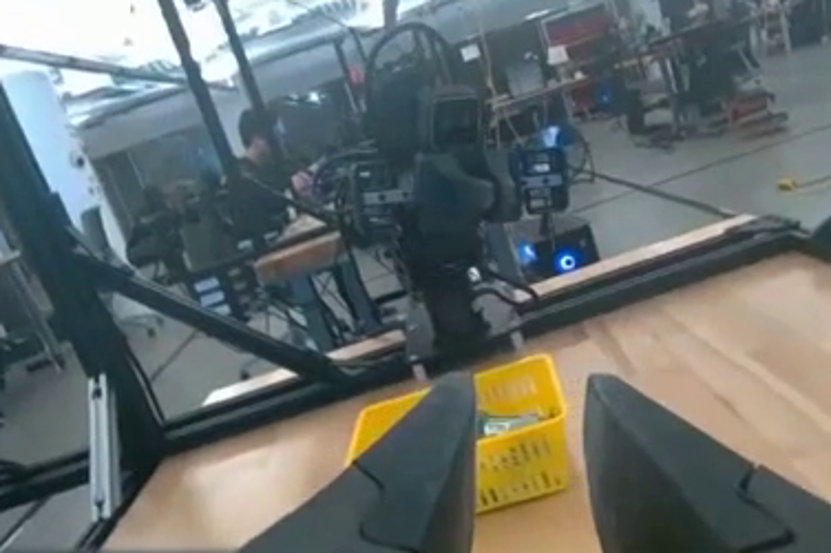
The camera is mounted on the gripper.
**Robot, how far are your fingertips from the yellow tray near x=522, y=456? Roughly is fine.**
36 cm

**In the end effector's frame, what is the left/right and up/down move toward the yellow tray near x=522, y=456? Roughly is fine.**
3 cm to the right, then 20 cm down

